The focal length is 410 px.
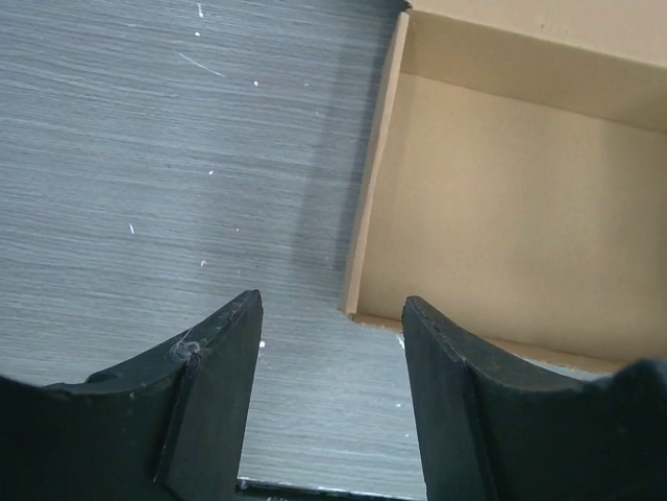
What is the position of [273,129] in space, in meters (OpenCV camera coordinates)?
(-0.044, -0.089, 0.296)

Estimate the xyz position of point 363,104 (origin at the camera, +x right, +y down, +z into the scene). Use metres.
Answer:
(0.021, -0.108, 0.300)

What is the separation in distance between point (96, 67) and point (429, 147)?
0.815 ft

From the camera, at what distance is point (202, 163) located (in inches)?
11.56

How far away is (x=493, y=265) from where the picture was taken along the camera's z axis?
30.2cm

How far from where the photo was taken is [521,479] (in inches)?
2.41

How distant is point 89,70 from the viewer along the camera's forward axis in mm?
290

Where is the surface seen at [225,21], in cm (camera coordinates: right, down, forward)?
(-7.9, -16.9, 29.6)

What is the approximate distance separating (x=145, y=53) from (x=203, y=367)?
0.287 m

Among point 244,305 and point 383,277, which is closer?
point 244,305

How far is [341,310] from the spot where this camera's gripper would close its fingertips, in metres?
0.140

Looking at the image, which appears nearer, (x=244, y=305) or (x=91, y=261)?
(x=244, y=305)

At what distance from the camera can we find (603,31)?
0.241 metres

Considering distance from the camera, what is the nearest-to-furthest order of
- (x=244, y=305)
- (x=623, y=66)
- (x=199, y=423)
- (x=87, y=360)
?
(x=199, y=423) → (x=244, y=305) → (x=623, y=66) → (x=87, y=360)

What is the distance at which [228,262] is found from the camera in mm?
293

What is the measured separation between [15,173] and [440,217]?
30.7 cm

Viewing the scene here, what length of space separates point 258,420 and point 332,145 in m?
0.205

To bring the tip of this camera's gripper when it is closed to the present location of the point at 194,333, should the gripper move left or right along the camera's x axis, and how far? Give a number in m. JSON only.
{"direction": "left", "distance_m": 0.033}

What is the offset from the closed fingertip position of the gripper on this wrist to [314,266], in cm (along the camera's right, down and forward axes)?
(-1.2, -0.7, 14.7)

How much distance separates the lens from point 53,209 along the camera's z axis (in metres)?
0.288

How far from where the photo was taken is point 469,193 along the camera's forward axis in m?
0.302

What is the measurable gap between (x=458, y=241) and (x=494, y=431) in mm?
248

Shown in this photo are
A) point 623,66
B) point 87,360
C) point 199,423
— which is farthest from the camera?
point 87,360

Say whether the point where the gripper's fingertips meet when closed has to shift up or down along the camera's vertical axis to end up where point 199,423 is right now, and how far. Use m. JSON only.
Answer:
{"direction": "down", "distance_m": 0.018}

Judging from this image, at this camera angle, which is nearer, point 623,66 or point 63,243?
point 623,66

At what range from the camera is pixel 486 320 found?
0.984ft

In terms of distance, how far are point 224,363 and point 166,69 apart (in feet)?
0.875
